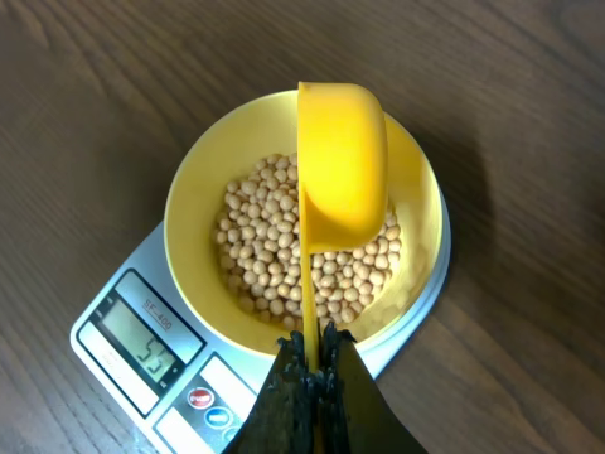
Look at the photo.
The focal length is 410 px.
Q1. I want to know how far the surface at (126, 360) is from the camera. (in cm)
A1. 23.5

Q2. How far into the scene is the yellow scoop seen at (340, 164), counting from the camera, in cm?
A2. 12.0

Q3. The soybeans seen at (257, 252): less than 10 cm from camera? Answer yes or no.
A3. no

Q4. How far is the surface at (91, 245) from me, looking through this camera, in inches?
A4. 10.9

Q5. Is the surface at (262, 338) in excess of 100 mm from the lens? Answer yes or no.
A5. yes

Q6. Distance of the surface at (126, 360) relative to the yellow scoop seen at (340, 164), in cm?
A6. 18.7

